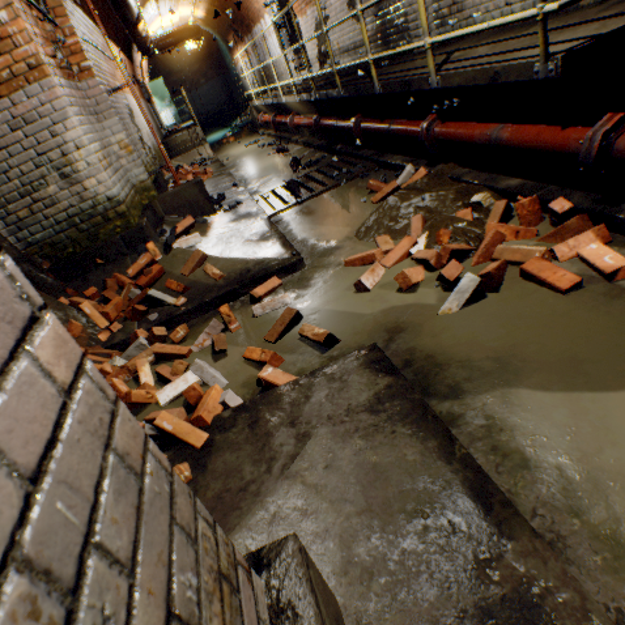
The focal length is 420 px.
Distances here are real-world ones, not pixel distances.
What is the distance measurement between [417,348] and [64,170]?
4075 mm

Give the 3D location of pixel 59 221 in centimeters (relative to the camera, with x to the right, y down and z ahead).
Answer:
(-281, -100, 447)

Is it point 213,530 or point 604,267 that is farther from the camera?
point 604,267

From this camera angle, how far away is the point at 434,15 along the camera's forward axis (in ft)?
19.5

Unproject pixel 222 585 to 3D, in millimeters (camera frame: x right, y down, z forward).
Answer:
(-169, 512, 740)

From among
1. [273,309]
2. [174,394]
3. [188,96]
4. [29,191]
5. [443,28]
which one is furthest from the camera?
[188,96]

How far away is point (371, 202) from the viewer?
4.78m

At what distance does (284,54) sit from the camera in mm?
7939

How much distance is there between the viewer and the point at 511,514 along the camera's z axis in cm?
141

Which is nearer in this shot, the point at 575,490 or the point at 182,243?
the point at 575,490

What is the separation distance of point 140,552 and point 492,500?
130 cm

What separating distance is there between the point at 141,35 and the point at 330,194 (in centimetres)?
997

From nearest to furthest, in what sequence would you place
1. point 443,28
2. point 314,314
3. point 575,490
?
point 575,490
point 314,314
point 443,28

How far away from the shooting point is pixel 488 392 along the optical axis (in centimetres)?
203

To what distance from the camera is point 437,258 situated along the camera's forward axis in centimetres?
310

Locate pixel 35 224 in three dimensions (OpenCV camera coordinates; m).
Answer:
(-3.04, -0.96, 4.41)

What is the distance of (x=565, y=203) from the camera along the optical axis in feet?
9.68

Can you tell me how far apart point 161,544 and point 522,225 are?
3.30m

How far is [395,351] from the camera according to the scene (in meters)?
2.51

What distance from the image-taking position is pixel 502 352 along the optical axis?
2226 mm

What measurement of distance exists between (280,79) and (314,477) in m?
15.6

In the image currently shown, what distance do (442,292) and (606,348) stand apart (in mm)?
1001
